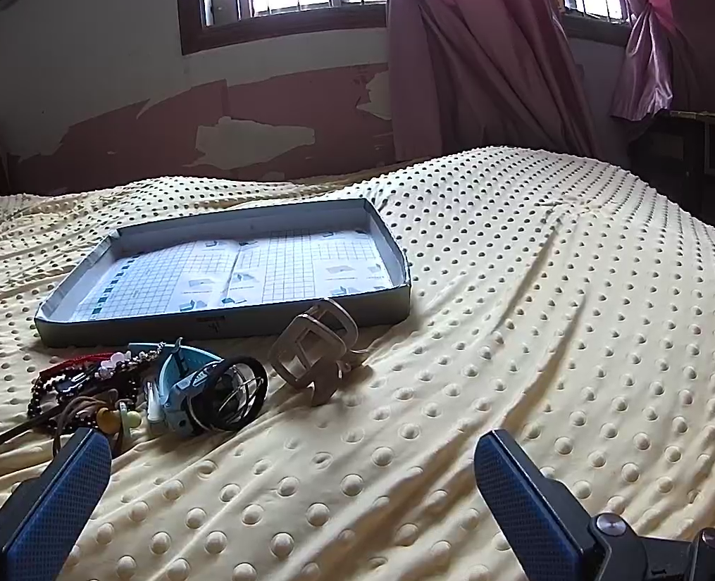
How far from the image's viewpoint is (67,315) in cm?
37.7

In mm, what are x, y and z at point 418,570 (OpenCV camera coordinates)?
(31, 122, 162)

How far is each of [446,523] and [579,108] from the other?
46.07 inches

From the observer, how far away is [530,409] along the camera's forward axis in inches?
9.30

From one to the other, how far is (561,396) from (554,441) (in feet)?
0.123

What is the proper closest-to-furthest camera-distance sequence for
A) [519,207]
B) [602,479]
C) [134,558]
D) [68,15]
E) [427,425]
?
[134,558]
[602,479]
[427,425]
[519,207]
[68,15]

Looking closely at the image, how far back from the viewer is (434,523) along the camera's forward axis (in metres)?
0.184

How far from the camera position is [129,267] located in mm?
469

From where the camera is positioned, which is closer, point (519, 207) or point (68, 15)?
point (519, 207)

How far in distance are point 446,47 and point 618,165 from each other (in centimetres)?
64.0

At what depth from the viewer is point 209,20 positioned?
44.63 inches

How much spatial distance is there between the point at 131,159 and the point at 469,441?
141.9cm

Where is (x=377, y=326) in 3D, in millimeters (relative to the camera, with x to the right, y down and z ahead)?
(16, 29, 351)

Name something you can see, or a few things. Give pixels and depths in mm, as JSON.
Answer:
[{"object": "tray", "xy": [223, 323], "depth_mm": 334}, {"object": "clip", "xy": [315, 355], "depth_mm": 279}]

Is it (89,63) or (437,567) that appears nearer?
(437,567)

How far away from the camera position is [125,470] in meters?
0.213

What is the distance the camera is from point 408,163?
3.758 feet

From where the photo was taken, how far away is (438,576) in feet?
0.521
